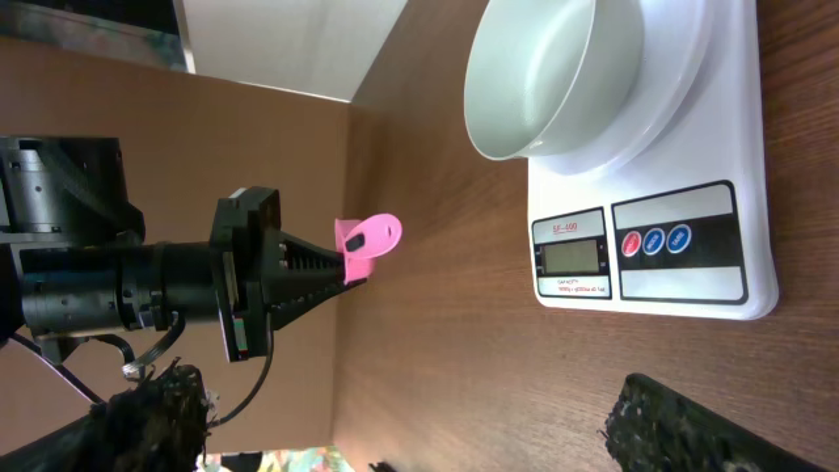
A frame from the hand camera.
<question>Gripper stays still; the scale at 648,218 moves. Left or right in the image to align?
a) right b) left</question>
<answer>b</answer>
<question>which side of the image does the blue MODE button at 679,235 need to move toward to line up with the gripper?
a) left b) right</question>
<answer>a</answer>
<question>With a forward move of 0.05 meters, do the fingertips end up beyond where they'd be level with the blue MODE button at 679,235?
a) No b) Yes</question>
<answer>a</answer>
